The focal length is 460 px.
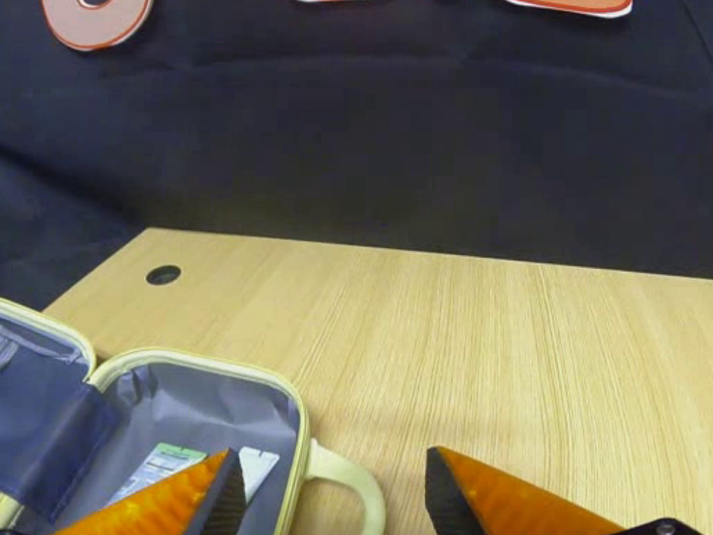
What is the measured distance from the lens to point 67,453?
10.95 inches

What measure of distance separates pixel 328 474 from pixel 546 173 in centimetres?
42.0

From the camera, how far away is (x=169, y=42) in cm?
44.6

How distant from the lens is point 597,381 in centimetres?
40.1

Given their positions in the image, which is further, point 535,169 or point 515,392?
point 535,169

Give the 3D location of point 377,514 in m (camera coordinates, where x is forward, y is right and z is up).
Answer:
(0.282, 0.019, -0.207)

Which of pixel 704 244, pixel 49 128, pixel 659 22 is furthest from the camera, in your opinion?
pixel 49 128

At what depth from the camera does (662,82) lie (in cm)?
34.7

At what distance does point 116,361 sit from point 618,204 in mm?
582

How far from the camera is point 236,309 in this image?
1.718 feet

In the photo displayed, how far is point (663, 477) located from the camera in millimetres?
291

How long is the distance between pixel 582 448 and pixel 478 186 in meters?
0.348

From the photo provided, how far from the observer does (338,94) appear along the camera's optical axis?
1.517 ft

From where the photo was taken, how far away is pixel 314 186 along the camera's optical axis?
564 millimetres

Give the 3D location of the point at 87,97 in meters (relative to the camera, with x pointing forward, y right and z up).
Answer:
(0.519, -0.390, 0.285)

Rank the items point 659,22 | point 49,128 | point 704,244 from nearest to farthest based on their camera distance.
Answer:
point 659,22
point 704,244
point 49,128

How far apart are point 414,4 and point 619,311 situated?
1.521 feet

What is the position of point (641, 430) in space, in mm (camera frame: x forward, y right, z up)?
(341, 283, -179)

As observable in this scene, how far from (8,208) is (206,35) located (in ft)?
1.840

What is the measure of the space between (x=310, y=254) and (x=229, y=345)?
0.671 feet

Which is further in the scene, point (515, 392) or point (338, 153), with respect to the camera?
point (338, 153)

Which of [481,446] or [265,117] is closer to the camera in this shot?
[481,446]

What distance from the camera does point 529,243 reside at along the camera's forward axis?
55.2cm
